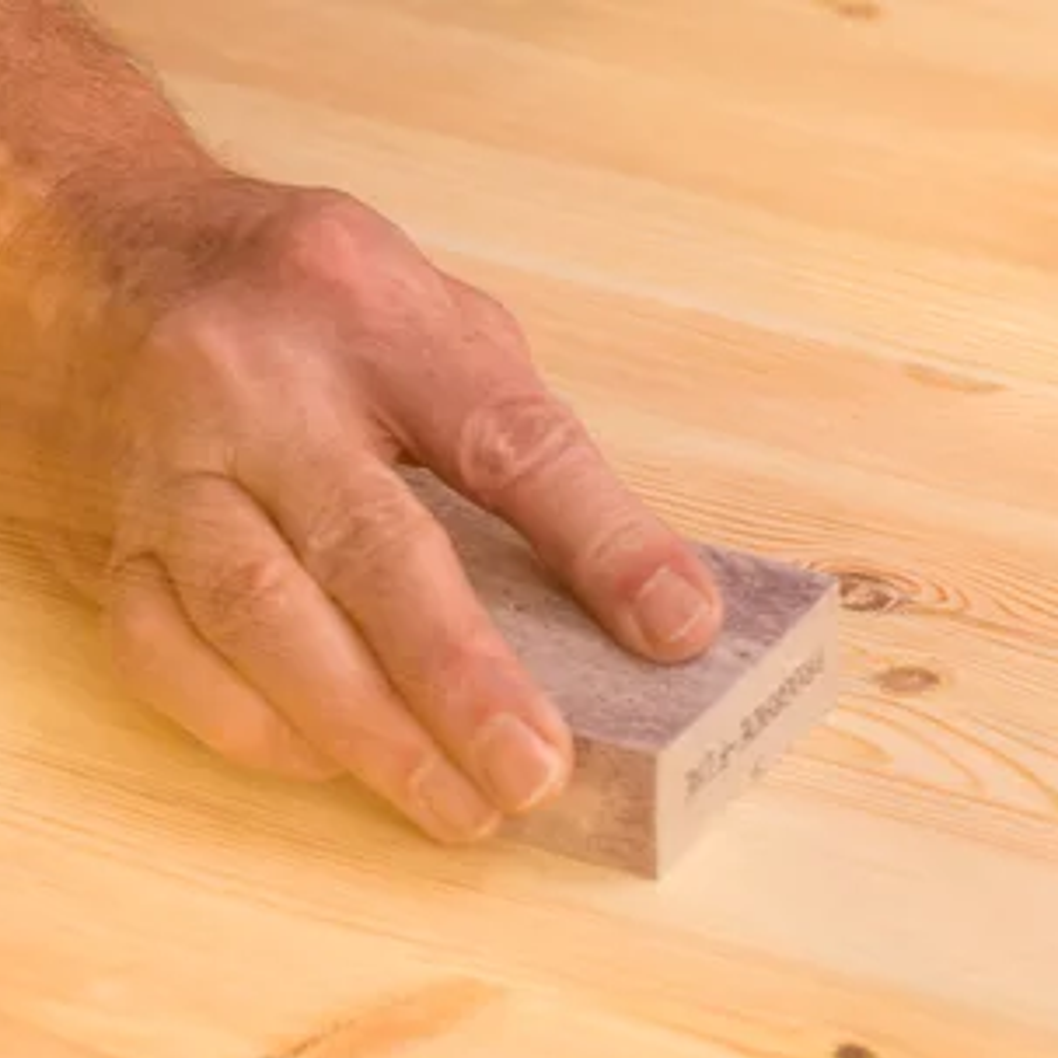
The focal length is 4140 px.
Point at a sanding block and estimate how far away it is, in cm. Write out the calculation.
Location: (647, 703)
Opposite edges: (403, 473), (780, 755)
Size in pixels = sqrt((780 - 403)**2 + (755 - 473)**2) = 471 px
Real size ~ 8.5 cm
Distance = focal length * real size / size in pixels = 4140 * 8.5 / 471 = 74.7 cm
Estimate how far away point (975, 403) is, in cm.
86.4
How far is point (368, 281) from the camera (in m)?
0.781
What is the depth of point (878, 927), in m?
0.731
